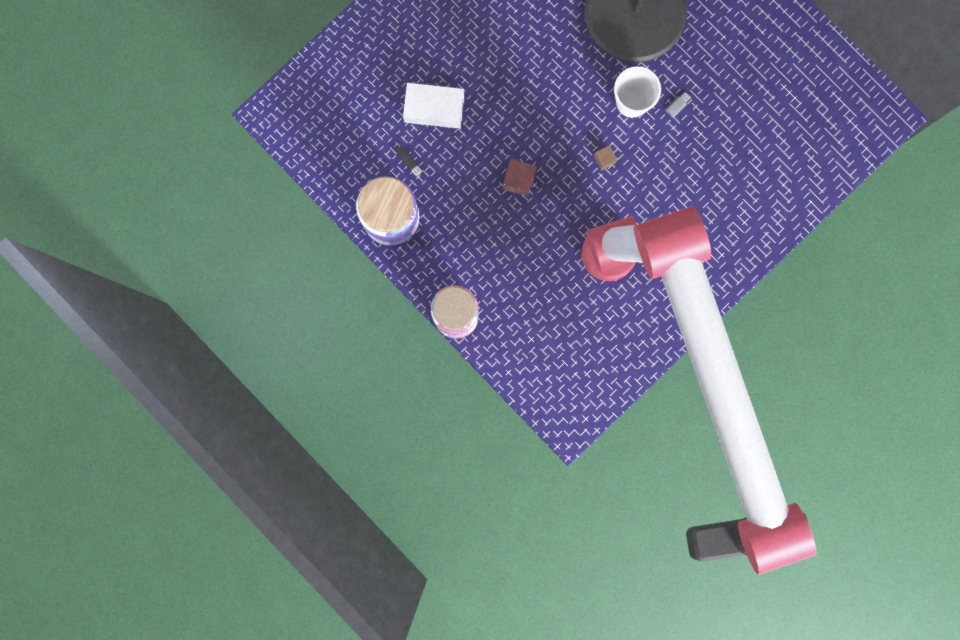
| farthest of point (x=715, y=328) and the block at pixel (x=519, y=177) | the block at pixel (x=519, y=177) |
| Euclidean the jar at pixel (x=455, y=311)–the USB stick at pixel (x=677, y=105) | 0.49 metres |
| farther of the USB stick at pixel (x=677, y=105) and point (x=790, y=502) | point (x=790, y=502) |
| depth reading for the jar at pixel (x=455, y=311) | 2.01 metres |
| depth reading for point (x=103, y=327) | 1.99 metres |
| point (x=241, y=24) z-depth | 2.93 metres |
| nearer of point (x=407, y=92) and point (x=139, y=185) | point (x=407, y=92) |
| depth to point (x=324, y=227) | 2.90 metres |
